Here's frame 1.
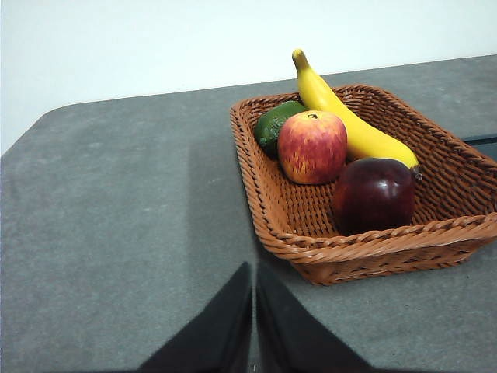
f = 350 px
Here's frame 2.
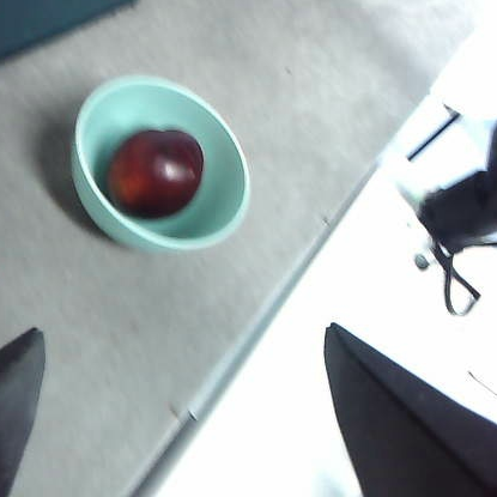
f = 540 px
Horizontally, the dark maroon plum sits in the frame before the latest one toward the right.
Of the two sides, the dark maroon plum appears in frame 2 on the left.
